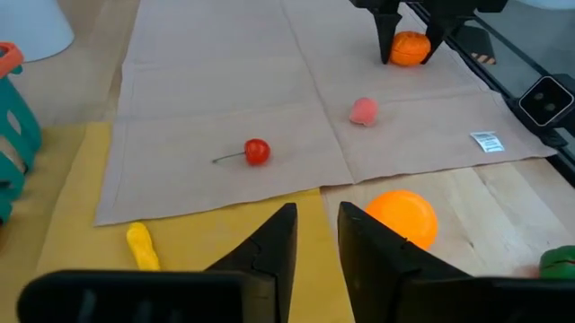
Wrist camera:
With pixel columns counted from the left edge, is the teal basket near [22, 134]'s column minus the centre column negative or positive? negative
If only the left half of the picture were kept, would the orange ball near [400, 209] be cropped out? yes
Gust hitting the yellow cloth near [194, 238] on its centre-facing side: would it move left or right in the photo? left
